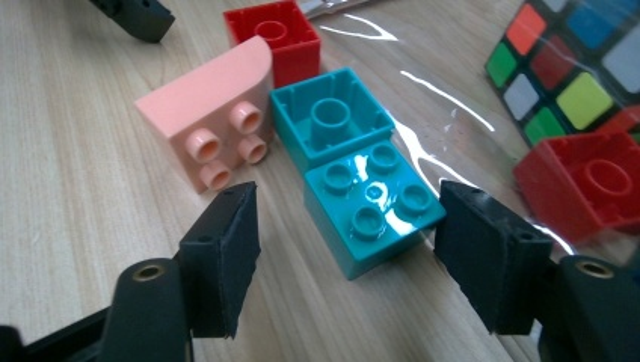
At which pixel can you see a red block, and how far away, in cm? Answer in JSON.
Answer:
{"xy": [273, 35], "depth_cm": 13.6}

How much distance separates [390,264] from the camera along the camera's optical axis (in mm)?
106

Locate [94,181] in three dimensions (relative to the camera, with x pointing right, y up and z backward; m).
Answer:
(-0.081, 0.000, -0.118)

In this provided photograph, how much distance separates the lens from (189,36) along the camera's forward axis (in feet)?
0.533

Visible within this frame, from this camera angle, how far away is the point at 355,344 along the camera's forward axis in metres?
0.093

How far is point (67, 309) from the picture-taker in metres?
0.095

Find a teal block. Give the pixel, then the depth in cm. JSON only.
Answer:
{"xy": [370, 207], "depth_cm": 9.0}

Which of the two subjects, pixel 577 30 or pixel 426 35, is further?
pixel 426 35

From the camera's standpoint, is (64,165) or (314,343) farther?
(64,165)

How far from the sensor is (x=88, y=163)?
12.1 centimetres

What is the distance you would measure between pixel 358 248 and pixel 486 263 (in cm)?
3.1

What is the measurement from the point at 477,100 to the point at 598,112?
0.047 meters

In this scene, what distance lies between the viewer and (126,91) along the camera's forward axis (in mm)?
141

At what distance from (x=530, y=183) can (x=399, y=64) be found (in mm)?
79

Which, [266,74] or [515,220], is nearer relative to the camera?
[515,220]

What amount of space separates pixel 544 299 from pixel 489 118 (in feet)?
0.320

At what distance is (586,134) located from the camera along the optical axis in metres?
0.106

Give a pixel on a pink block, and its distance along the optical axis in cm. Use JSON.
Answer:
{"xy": [210, 119], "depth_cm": 9.5}

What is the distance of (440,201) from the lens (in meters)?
0.091

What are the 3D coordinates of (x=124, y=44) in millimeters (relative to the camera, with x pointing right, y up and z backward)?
(-94, 66, -157)
